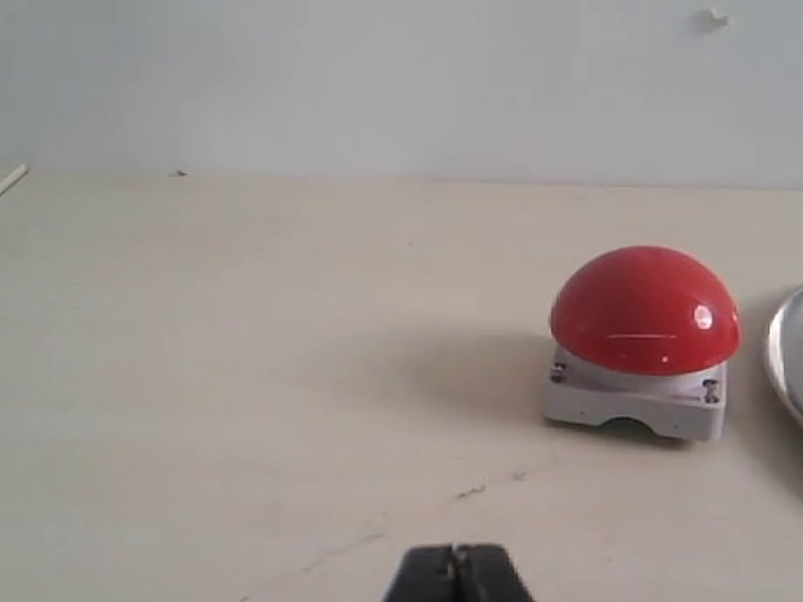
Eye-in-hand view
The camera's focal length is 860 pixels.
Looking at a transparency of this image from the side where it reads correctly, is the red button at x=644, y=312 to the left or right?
right

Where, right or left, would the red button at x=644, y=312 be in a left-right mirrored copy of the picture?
left

